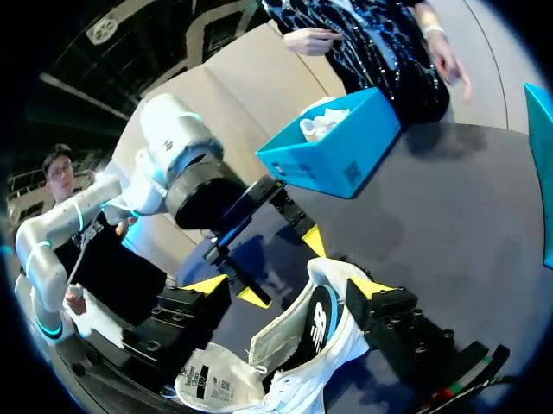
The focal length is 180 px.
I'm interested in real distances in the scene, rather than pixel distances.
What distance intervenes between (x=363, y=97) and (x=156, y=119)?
51.4 centimetres

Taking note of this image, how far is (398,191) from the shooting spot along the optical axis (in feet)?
0.970

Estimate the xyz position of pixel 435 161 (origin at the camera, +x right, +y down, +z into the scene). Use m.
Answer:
(0.298, -0.103, 0.271)

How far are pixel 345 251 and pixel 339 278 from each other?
16.5 cm

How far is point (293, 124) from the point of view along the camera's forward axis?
64.8cm

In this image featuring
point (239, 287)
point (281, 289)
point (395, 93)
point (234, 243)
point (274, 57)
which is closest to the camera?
point (239, 287)

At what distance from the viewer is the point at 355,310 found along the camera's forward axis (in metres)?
0.086

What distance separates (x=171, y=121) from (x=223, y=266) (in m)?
0.215

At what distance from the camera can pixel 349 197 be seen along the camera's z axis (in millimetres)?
370

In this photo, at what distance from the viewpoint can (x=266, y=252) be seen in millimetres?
427

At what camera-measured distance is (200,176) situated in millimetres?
139

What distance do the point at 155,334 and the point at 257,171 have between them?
1.758m

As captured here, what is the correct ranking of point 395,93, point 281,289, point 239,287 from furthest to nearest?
point 395,93, point 281,289, point 239,287

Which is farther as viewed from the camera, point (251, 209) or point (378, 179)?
point (378, 179)

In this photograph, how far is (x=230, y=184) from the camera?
0.164 metres

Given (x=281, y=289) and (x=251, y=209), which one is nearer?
(x=251, y=209)

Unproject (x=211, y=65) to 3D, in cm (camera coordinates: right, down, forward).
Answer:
(-78.3, -149.7, 127.0)

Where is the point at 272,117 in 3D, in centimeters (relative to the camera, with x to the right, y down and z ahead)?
(-16.1, -96.7, 168.0)

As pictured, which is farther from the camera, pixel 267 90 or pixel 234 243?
pixel 267 90

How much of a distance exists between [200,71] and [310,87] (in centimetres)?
116.0

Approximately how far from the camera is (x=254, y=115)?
1.636m

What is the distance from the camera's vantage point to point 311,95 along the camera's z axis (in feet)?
5.316

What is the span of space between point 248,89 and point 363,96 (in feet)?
4.995
